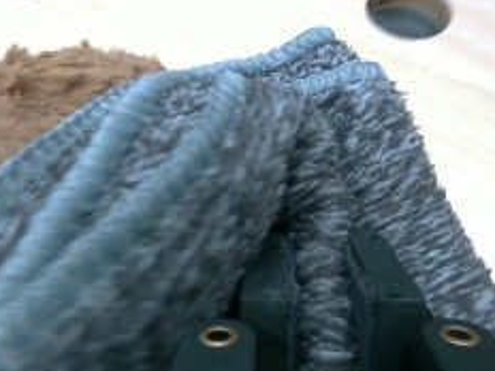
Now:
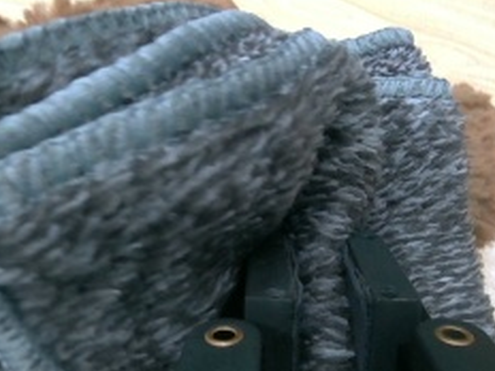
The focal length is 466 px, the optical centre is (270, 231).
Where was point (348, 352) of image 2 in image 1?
moved
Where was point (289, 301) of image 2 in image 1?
on the gripper
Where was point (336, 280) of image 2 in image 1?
moved
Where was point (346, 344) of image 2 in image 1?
moved
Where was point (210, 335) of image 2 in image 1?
on the gripper
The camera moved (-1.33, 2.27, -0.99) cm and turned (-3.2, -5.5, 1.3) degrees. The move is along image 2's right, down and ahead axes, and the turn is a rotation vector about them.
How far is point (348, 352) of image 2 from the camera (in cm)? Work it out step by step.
Match in image 1: it moved, so can't triangulate
Depth ≈ 8.5 cm
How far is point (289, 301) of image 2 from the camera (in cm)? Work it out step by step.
Match in image 1: it moves with the camera, so can't triangulate
Depth ≈ 7.5 cm
